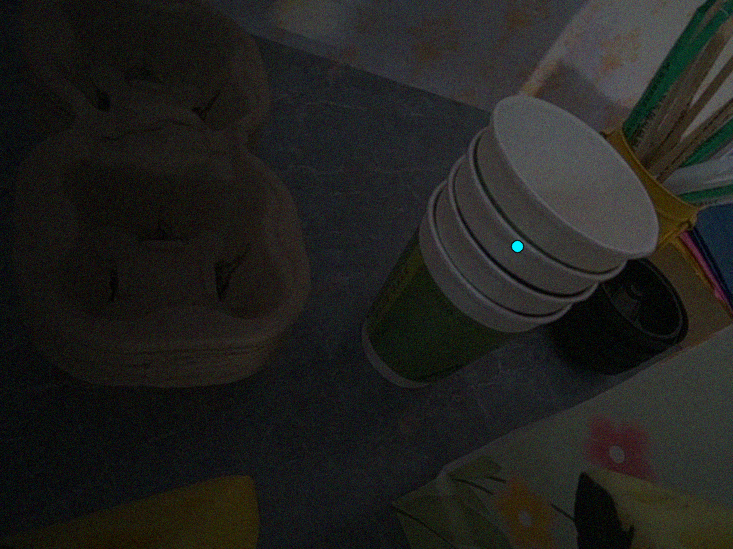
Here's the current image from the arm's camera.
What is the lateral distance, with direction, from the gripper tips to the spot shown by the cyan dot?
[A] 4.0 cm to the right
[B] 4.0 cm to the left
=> [A] 4.0 cm to the right
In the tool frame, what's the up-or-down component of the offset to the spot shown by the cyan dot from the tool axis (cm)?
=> 0.9 cm up.
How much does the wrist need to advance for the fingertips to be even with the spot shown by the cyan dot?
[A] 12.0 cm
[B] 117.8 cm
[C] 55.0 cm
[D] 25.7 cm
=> [A] 12.0 cm
